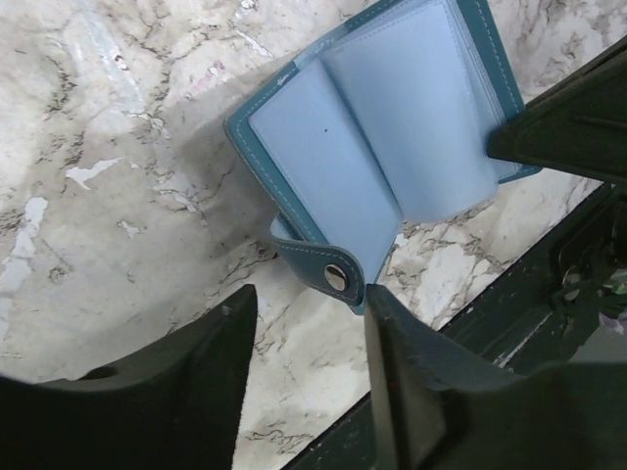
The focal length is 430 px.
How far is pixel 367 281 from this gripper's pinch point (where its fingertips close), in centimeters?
5.9

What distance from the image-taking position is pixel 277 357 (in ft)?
0.707

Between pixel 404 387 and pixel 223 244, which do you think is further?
pixel 223 244

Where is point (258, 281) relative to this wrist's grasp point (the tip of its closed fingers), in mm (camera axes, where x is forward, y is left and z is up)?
(55, 25, -2)

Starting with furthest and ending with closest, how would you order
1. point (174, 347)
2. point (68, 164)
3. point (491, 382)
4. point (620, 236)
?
point (620, 236), point (68, 164), point (174, 347), point (491, 382)

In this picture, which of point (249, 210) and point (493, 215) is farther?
point (493, 215)

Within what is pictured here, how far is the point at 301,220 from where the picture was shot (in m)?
0.169

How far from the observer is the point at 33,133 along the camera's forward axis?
0.498 ft

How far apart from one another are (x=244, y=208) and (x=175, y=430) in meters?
0.132

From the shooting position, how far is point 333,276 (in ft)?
0.477

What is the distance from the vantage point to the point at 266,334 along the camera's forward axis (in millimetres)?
210

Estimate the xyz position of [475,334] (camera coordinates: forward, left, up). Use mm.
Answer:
(298, -116, -71)

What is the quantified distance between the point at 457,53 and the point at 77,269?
6.89 inches

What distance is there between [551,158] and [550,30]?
0.546 feet

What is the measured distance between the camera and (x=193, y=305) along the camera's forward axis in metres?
0.189

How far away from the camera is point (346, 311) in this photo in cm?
23.4

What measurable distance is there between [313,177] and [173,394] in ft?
0.400

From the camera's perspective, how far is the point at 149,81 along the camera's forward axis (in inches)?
6.63

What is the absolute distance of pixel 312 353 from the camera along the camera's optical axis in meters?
0.226

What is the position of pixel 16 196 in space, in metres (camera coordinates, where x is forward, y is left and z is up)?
(0.152, 0.104, 0.013)

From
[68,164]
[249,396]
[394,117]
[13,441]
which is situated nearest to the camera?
[13,441]

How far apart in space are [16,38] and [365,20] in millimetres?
131

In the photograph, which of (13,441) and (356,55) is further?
(356,55)

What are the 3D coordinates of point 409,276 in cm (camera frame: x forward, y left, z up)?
(25.6, -5.9, -2.5)

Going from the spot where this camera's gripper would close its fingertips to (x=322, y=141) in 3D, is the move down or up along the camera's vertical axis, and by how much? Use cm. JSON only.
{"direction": "up", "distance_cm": 6.1}

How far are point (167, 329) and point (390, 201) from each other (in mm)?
121

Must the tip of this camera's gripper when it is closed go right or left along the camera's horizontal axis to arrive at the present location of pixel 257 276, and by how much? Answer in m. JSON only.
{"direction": "left", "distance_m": 0.026}
